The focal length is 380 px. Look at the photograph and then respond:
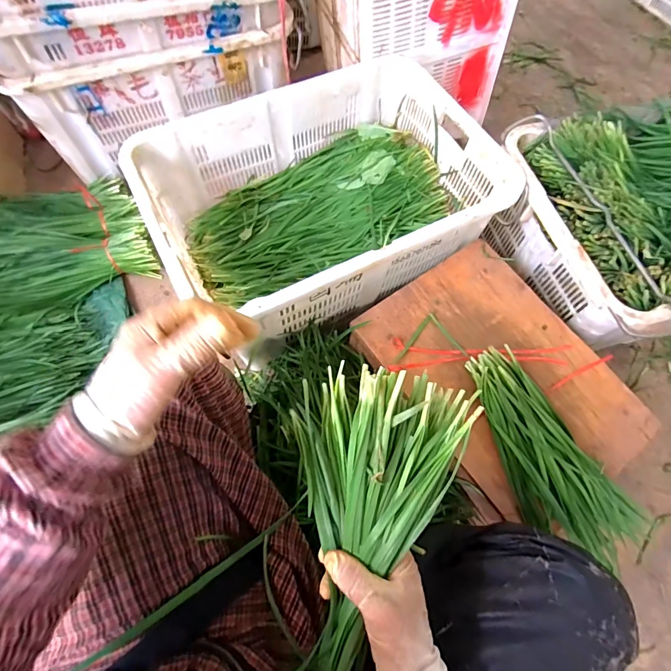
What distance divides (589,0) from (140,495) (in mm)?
2314

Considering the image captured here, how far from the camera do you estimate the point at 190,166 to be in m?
0.805

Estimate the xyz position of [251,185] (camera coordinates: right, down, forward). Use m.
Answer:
(-0.202, -0.362, 0.909)

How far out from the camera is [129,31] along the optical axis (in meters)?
0.763

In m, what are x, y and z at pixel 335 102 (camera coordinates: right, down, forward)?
(0.000, -0.530, 0.857)

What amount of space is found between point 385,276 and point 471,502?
18.00 inches

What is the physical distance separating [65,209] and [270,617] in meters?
1.078

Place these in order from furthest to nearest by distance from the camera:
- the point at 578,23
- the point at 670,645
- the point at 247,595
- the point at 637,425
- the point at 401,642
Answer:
the point at 578,23
the point at 670,645
the point at 637,425
the point at 247,595
the point at 401,642

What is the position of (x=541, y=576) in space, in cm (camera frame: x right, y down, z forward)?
(21.1, 24.5, 38.4)

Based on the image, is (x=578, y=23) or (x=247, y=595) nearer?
(x=247, y=595)

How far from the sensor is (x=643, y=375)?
0.947 metres

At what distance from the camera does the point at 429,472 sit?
346 mm

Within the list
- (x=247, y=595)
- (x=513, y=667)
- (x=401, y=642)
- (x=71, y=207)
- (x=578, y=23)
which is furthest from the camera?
(x=578, y=23)

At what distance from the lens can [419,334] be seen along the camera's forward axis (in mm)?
657

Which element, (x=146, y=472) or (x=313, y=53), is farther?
(x=313, y=53)

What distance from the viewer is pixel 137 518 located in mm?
390

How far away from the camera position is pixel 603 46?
1417mm

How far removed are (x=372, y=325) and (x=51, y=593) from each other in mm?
513

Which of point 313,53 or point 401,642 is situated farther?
point 313,53

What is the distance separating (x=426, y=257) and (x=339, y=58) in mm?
677

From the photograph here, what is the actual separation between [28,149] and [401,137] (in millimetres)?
1067

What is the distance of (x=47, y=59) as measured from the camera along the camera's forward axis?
752 millimetres

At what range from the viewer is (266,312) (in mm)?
592
